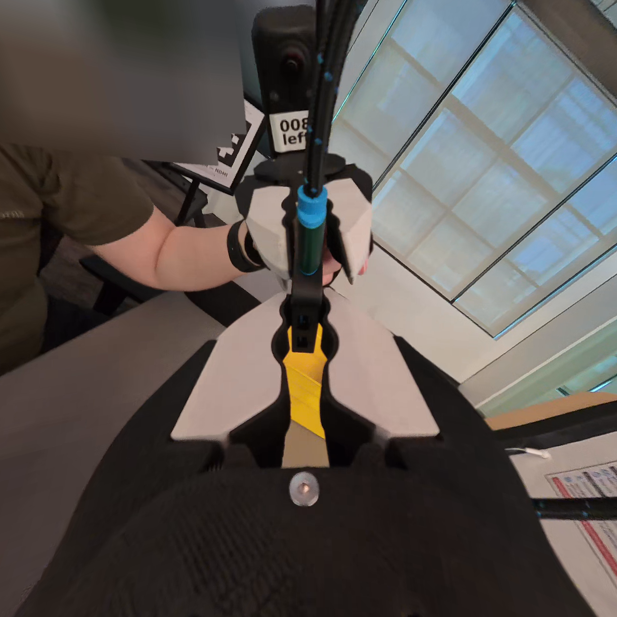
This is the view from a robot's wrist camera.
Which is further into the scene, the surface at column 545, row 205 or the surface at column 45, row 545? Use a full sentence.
Of the surface at column 545, row 205 and the surface at column 45, row 545, the camera is farther from the surface at column 545, row 205.
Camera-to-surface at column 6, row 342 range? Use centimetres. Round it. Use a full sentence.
The surface at column 6, row 342 is at a depth of 30 cm.
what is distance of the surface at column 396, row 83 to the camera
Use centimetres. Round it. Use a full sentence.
The distance between the lens and the surface at column 396, row 83 is 235 cm.
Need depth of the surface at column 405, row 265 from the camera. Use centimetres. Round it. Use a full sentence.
Along the camera's viewing axis, the surface at column 405, row 265 is 294 cm out.
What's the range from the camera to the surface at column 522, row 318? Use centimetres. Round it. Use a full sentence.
In camera coordinates, the surface at column 522, row 318 has a depth of 297 cm.
